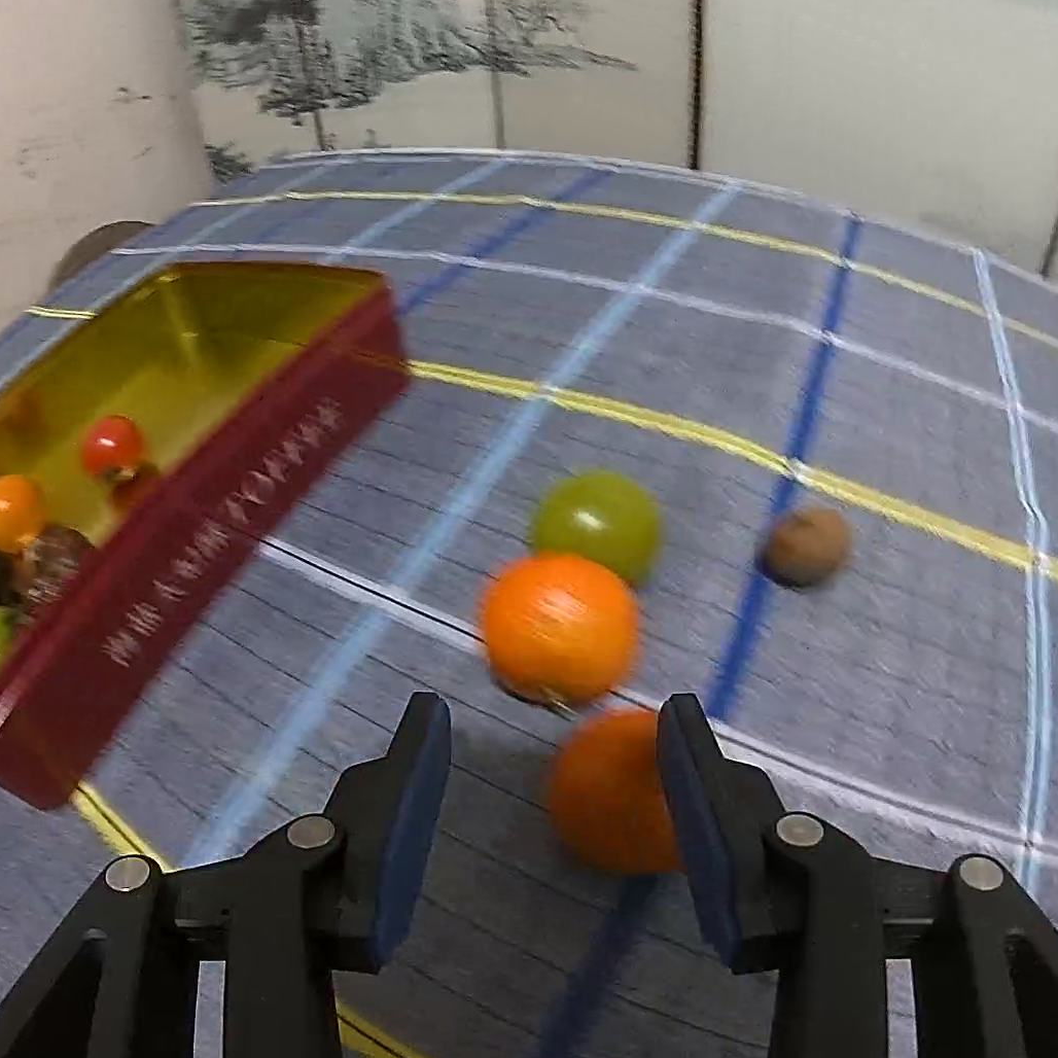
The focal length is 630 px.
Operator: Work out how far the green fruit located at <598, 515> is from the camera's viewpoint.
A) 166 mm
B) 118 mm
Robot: A
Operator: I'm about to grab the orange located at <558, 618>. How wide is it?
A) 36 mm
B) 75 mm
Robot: A
